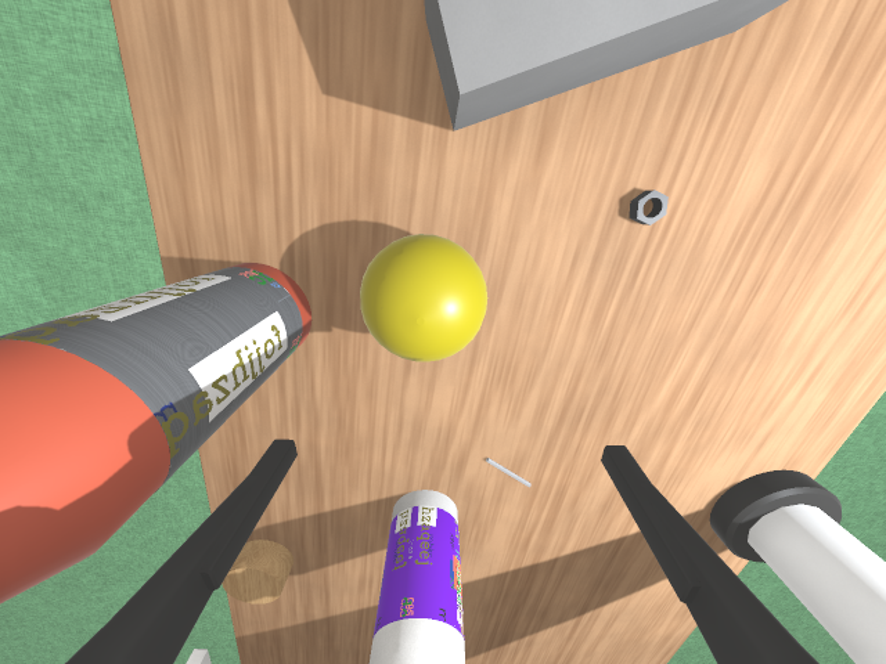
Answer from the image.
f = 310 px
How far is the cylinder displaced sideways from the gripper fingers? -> left 16.1cm
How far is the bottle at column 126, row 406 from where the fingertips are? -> 9.3cm
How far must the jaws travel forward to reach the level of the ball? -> 5.0cm
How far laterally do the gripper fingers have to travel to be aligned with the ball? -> left 1.1cm
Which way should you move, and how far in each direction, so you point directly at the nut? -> right 11.7cm, up 6.9cm
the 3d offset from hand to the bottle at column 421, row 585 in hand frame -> left 1.6cm, down 15.1cm, forward 3.9cm
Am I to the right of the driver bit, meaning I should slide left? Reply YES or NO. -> NO
